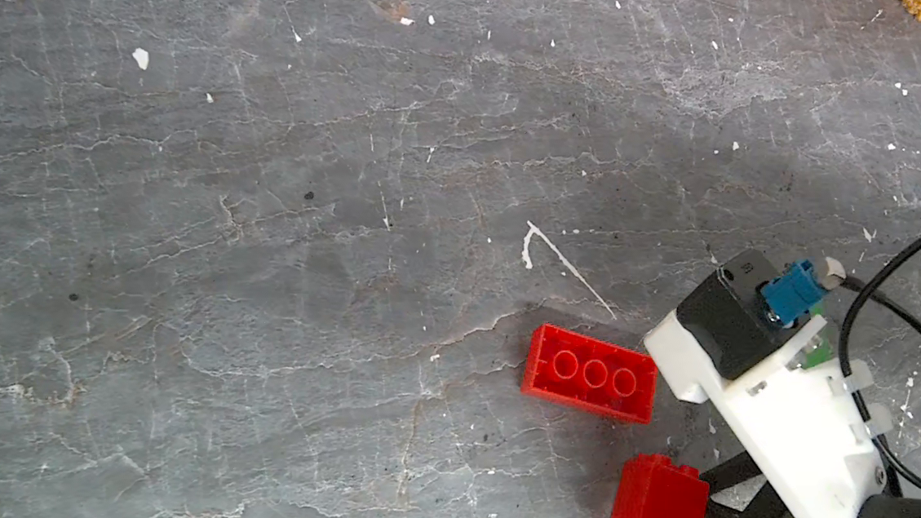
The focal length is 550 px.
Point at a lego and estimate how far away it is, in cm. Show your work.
Position in the image: (586, 374)
Edges: (582, 409), (602, 341)
Span in pixels = √((602 - 582)² + (409 - 341)²) = 71 px
Physical span ≈ 3.3 cm
Distance from the camera = focal length · physical span / span in pixels = 550 · 3.3 / 71 = 25.6 cm
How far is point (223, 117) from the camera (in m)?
0.26
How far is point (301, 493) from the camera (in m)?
0.24
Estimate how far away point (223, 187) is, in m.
0.26
